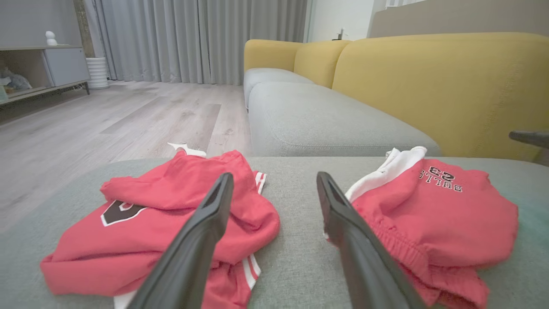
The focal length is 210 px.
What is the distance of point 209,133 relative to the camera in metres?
1.489

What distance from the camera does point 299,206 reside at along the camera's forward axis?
258mm

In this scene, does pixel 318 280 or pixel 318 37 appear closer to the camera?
pixel 318 280

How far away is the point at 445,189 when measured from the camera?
0.872 feet

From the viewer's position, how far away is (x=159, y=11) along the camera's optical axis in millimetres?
2875

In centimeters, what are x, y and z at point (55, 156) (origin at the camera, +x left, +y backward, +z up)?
(118.3, -106.6, 4.2)

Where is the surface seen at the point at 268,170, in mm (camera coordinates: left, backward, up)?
(12, -343, -11)

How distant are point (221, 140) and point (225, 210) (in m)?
1.342

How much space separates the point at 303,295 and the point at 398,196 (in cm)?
14.0

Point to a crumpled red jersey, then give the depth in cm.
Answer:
[172,222], 17.0 cm

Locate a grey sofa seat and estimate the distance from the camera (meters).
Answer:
[326,124], 0.642 meters

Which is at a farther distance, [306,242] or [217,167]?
[217,167]

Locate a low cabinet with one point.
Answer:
(38, 65)

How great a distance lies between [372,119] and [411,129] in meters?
0.137

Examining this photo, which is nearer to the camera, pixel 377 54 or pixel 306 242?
pixel 306 242

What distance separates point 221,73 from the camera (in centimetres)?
339.9

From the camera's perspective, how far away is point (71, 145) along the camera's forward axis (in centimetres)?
118.0

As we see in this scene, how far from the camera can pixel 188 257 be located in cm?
5.9

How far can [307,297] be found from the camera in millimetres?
163

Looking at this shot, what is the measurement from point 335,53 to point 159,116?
58.76 inches
